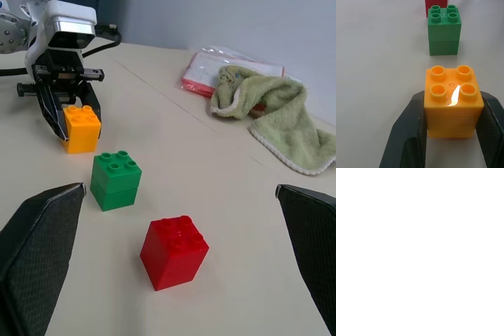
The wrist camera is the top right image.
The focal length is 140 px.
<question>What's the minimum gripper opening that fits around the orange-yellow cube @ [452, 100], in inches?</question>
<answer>Looks like 1.2 in.</answer>
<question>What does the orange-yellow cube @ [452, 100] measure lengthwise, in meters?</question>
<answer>0.044 m.</answer>
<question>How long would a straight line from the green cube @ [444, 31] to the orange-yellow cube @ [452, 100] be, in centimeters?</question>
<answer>They're about 8.7 cm apart.</answer>
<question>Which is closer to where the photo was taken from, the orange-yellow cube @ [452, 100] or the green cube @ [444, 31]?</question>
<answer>The orange-yellow cube is closest.</answer>
